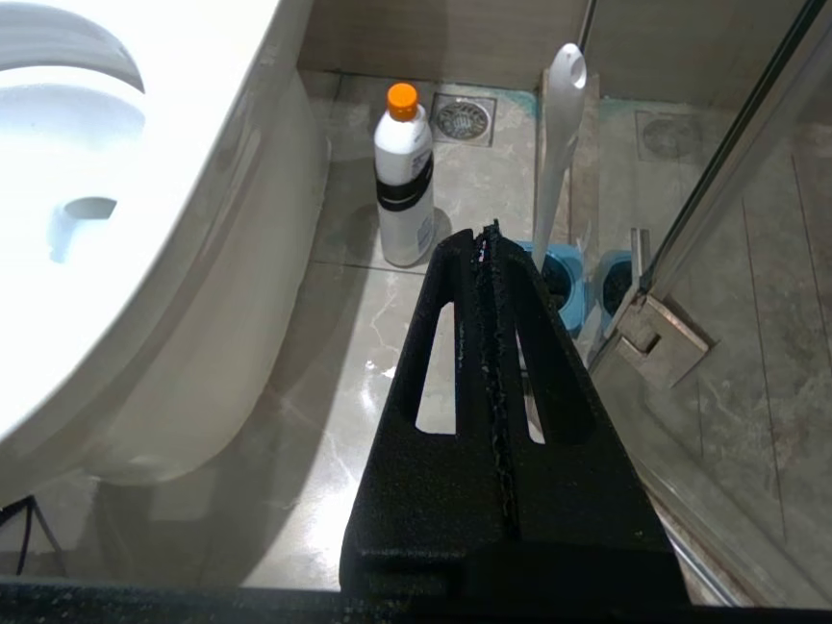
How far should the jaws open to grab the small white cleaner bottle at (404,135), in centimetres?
The real-world width of the small white cleaner bottle at (404,135) is close to 6.7 centimeters.
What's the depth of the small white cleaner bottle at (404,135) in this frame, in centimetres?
The picture puts the small white cleaner bottle at (404,135) at a depth of 64.4 centimeters.
